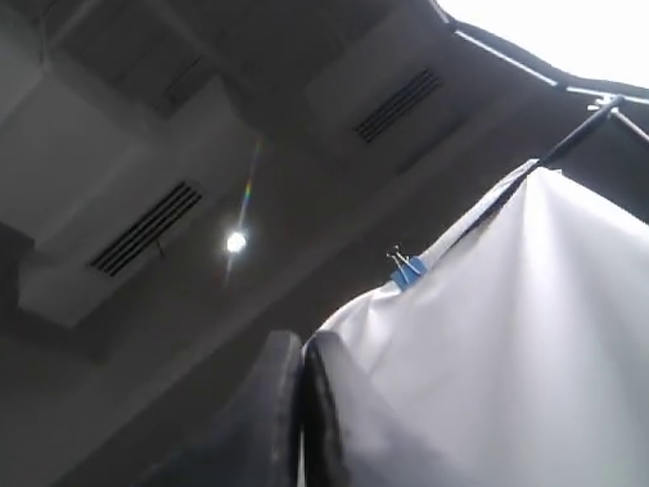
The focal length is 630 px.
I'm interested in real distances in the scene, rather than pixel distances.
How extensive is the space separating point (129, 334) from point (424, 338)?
3.351m

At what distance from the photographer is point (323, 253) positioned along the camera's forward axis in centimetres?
402.2

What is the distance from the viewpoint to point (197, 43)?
310.3cm

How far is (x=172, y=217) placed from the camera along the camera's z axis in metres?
3.665

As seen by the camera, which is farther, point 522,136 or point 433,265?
point 522,136

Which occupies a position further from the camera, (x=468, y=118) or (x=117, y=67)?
(x=468, y=118)

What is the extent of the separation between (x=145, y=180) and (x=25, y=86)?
0.830m

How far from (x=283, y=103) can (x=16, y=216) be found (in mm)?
1559

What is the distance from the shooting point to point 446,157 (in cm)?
403.4

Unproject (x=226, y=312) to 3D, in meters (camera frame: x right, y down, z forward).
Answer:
(-0.618, 0.439, 3.983)

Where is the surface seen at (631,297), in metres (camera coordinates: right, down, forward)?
(0.408, 0.072, 0.874)

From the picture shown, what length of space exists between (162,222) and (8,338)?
150.9cm

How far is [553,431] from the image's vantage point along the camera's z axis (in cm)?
85.3

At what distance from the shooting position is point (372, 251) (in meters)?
3.925

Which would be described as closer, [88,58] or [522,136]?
[88,58]

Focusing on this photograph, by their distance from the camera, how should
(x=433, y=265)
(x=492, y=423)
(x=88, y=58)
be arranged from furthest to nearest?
(x=88, y=58) > (x=433, y=265) > (x=492, y=423)

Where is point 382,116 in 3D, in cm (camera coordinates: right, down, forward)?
(34.7, -76.8, 383.0)

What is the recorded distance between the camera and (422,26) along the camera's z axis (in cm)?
345.2

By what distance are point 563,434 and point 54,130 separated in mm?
2716

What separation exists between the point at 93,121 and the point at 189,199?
785 millimetres

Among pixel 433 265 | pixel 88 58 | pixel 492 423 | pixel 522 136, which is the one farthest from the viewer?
pixel 522 136

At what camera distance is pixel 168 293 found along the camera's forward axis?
4.103 m

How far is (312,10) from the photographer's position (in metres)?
3.191
